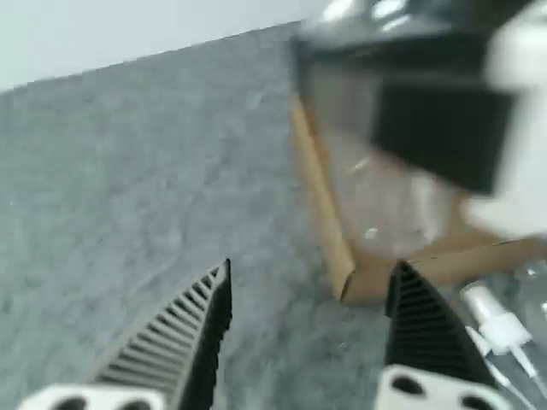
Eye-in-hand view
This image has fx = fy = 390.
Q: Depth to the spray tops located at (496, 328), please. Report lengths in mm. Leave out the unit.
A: 224
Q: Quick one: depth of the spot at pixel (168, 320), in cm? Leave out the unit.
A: 9.9
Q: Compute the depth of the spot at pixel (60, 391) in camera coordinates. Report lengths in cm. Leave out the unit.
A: 7.3
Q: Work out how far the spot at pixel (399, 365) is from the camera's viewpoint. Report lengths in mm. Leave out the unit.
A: 81
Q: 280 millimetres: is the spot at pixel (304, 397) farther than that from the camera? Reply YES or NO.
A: NO
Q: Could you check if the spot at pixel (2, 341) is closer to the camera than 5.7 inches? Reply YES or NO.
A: NO
